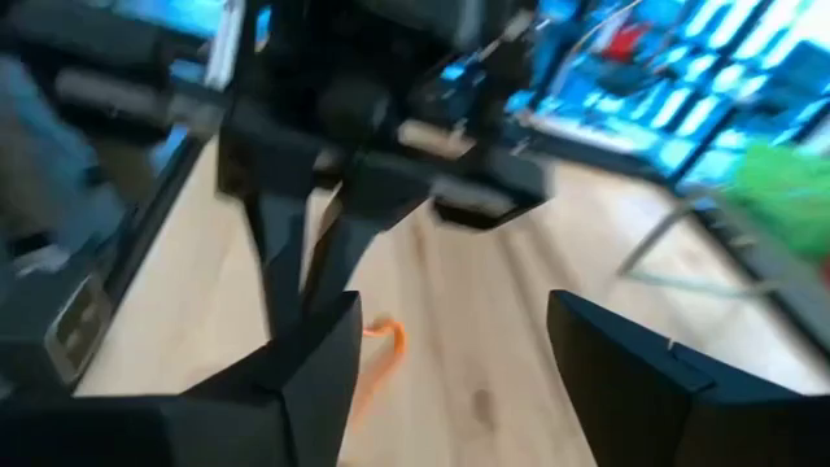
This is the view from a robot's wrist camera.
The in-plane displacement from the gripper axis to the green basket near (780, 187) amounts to 11.7 inches to the right and 1.3 inches down.
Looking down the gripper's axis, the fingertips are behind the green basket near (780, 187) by 10.0 inches.
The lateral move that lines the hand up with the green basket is 11.7 inches to the right.
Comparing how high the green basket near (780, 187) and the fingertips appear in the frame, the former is higher.
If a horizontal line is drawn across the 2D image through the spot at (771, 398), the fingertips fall above it.
